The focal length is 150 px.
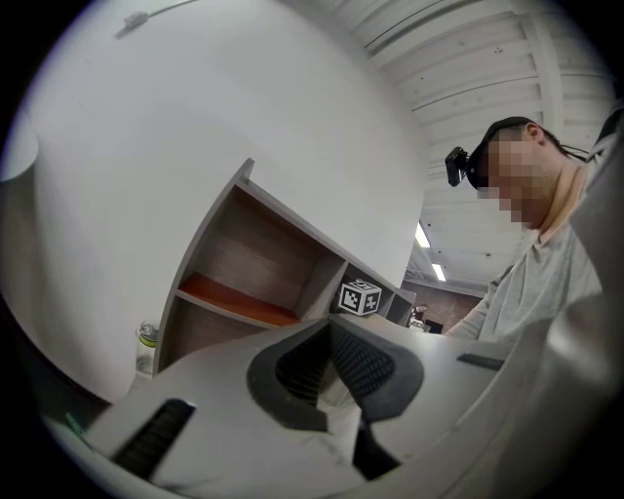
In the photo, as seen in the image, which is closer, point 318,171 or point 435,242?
point 318,171

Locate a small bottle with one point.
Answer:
[147, 341]

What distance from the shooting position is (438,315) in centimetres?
424.3

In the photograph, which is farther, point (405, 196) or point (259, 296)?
point (405, 196)

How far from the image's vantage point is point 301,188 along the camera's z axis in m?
0.436

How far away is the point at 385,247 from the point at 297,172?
551 mm

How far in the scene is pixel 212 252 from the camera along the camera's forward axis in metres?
0.313

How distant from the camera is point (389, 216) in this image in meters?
0.711

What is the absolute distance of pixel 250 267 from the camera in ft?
1.213

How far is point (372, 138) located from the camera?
1.992 ft

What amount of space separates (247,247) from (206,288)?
5.71 inches

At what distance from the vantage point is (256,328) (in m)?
0.382

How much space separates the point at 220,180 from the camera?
31.2cm

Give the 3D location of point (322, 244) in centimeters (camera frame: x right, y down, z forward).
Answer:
(1.2, -0.7, 33.2)

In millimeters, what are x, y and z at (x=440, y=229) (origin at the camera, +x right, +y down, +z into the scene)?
(2359, -341, 2320)

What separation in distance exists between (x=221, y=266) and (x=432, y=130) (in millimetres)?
1960

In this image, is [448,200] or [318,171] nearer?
[318,171]

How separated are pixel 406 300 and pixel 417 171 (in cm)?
95.3
